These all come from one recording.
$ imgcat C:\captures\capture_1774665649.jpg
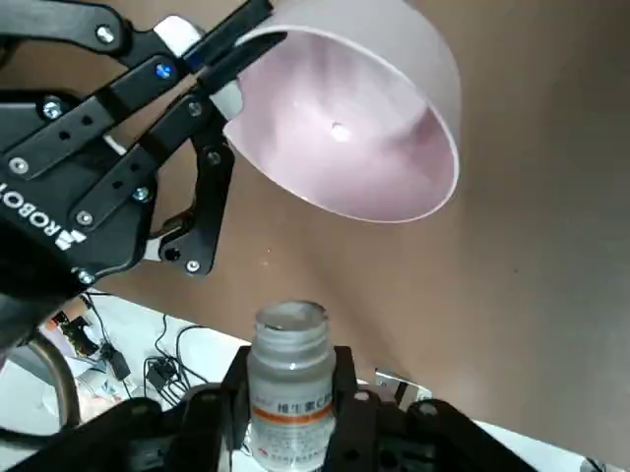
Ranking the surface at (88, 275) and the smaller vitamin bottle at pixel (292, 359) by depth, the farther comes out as the surface at (88, 275).
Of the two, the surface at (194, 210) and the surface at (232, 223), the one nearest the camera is the surface at (194, 210).
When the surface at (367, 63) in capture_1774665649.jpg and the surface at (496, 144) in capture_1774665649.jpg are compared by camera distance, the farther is the surface at (496, 144) in capture_1774665649.jpg.
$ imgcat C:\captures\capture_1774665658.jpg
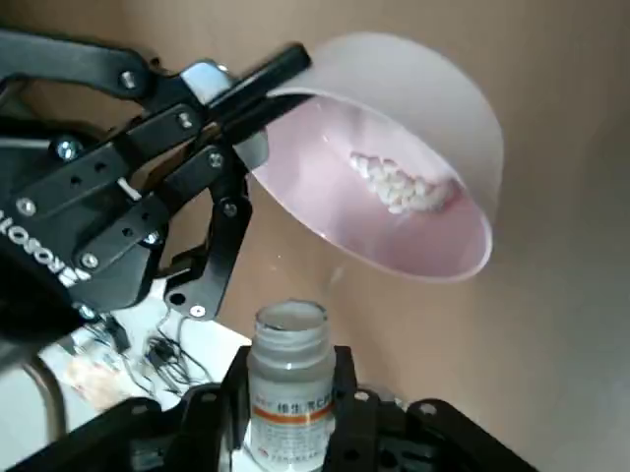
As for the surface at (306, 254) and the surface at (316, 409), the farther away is the surface at (306, 254).
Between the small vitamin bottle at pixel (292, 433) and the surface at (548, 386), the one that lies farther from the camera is the surface at (548, 386).
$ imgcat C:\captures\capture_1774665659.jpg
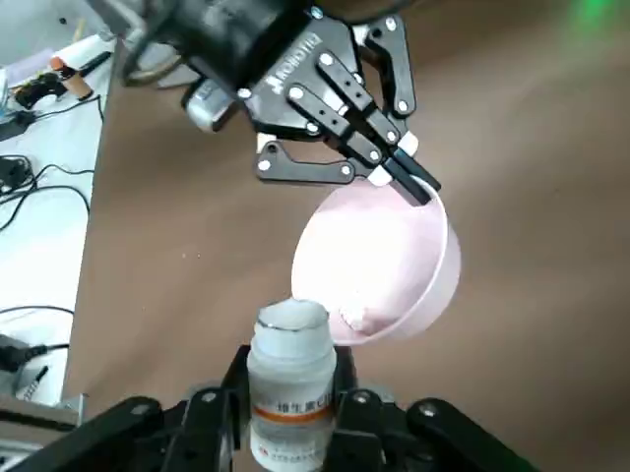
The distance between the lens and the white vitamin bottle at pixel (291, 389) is 12.4 centimetres.
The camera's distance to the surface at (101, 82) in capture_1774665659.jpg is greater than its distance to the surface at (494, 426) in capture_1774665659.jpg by 62.6 centimetres.
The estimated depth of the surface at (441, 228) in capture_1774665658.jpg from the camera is 18.3 centimetres.
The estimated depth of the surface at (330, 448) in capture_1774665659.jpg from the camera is 8.0 centimetres.
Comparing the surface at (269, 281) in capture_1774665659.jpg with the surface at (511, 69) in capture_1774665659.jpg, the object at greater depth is the surface at (511, 69) in capture_1774665659.jpg.
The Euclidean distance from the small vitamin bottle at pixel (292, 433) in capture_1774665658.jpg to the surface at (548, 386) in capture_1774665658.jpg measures 33.1 centimetres.
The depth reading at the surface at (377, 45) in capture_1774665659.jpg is 21.2 centimetres.
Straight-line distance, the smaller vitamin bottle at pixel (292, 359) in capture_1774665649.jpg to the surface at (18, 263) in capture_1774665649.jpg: 9.9 centimetres.
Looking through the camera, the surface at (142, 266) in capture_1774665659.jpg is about 54.8 centimetres away.
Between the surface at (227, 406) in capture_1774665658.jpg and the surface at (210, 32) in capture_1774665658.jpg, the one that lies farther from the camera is the surface at (210, 32) in capture_1774665658.jpg.
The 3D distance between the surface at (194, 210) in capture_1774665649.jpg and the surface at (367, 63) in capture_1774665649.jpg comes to 10.4 centimetres.
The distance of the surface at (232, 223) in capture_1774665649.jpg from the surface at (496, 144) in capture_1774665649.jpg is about 33.3 centimetres.
